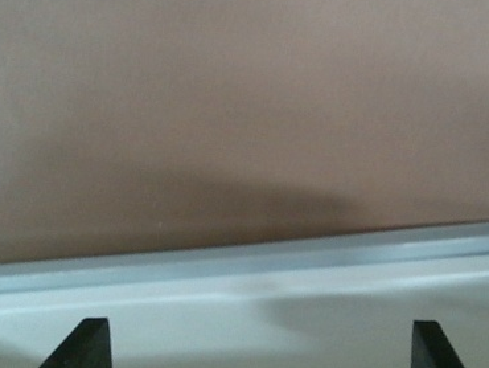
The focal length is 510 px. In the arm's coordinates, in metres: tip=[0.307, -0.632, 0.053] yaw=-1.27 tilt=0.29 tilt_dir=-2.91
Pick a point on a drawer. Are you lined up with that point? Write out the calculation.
Drawer: at (263, 335)
Going straight down, the gripper lands at: (261, 349)
Error right in the image ≈ -0.002 m
Error up in the image ≈ -0.022 m (as if seen from straight overhead; perspective puts the point's pixel above the landing spot)
Image right, in the arm's axes = (cos(yaw), sin(yaw)) = (cos(-1.27), sin(-1.27)) = (0.296, -0.955)
Image up, in the arm's axes = (-sin(yaw), cos(yaw)) = (0.955, 0.296)
Move = error right * image right + error up * image up = -0.002 * (0.296, -0.955) + (-0.022) * (0.955, 0.296) = (-0.022, -0.005) m
New position = tip + move = (0.307, -0.632) + (-0.022, -0.005) = (0.285, -0.637) m
Distance to move = sqrt((-0.022)^2 + (-0.005)^2) = 0.023 m
Lined up (within 0.02 m)? 0.023 >= 0.02, so no
